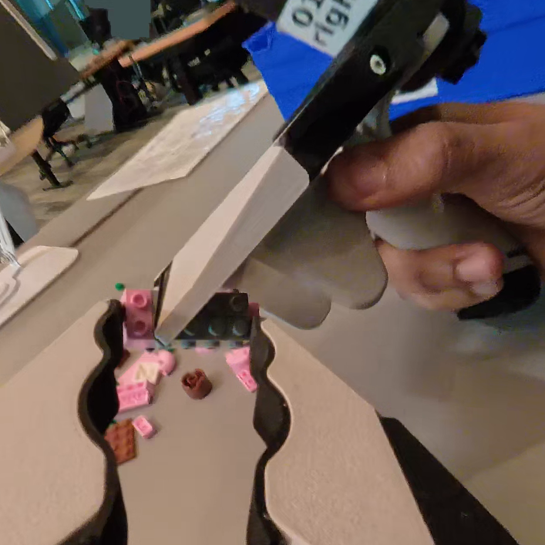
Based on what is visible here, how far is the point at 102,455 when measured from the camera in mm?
75

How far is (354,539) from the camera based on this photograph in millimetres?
66

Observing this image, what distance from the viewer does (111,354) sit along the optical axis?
0.340ft

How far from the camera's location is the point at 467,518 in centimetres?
7.2

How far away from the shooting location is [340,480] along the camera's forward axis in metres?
0.076

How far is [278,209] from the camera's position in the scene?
0.144 metres

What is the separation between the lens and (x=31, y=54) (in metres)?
0.533

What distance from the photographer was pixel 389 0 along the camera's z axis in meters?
0.183

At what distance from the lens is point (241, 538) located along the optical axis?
0.183m
